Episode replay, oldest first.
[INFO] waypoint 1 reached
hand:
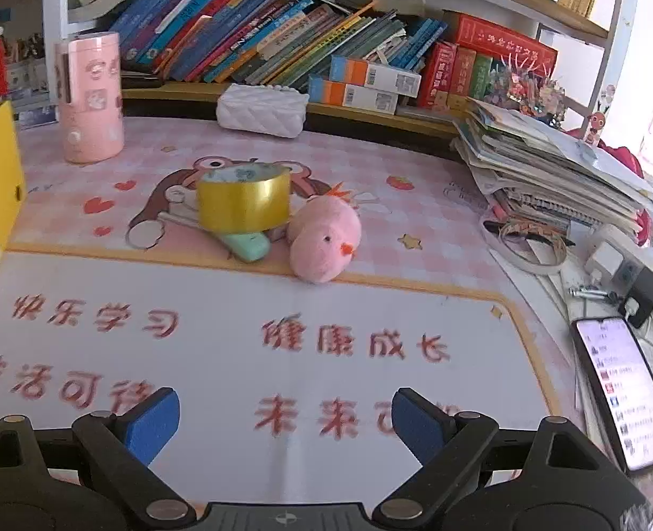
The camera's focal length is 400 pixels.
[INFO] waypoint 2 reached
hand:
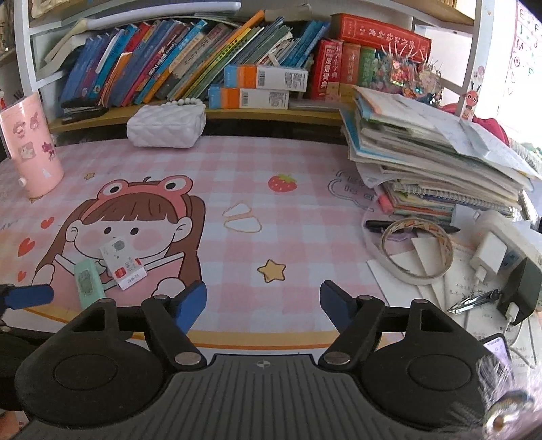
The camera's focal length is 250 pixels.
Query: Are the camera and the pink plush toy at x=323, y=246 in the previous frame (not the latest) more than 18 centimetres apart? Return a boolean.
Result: True
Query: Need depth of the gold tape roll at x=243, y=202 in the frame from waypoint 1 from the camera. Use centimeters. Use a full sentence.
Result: Along the camera's viewing axis, the gold tape roll at x=243, y=202 in the frame from waypoint 1 is 31.4 centimetres out.
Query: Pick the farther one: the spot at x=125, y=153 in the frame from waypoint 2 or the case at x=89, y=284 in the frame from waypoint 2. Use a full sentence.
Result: As for the spot at x=125, y=153 in the frame from waypoint 2 and the case at x=89, y=284 in the frame from waypoint 2, the farther away is the spot at x=125, y=153 in the frame from waypoint 2.
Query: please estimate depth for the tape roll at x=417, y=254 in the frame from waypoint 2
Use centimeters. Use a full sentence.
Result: The tape roll at x=417, y=254 in the frame from waypoint 2 sits 24.2 centimetres from the camera.
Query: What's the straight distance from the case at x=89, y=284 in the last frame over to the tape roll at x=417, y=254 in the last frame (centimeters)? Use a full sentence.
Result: From the case at x=89, y=284 in the last frame to the tape roll at x=417, y=254 in the last frame it is 33.1 centimetres.
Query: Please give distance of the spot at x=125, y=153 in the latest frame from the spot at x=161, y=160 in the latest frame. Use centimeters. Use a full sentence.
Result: The spot at x=125, y=153 in the latest frame and the spot at x=161, y=160 in the latest frame sit about 8.6 centimetres from each other.
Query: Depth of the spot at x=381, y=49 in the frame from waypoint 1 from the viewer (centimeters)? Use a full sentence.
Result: The spot at x=381, y=49 in the frame from waypoint 1 sits 61.1 centimetres from the camera.
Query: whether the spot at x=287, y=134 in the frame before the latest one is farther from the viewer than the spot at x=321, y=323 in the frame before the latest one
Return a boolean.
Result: True
